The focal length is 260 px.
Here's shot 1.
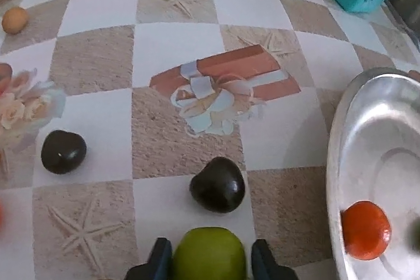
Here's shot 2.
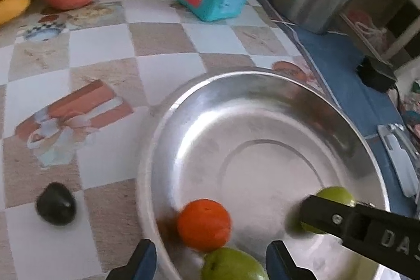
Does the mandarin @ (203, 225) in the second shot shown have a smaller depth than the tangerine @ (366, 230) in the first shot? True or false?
False.
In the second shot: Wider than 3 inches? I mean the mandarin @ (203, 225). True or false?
False.
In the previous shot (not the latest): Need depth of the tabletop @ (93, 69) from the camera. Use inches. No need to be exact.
6 inches.
